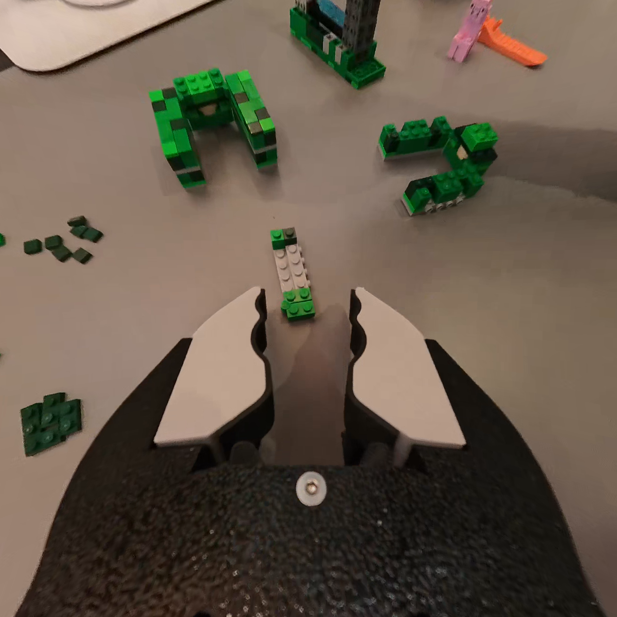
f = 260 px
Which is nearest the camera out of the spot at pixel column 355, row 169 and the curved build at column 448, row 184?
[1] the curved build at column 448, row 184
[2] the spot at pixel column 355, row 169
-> [1]
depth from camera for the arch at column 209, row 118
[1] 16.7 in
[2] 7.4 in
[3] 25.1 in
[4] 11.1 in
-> [2]
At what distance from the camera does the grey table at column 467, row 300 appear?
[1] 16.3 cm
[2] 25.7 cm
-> [1]
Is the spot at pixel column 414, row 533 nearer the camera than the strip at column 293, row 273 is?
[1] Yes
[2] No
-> [1]
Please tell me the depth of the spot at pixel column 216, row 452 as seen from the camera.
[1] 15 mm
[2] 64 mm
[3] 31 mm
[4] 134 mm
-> [2]
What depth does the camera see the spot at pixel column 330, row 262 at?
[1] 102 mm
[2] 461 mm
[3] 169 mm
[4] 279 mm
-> [3]
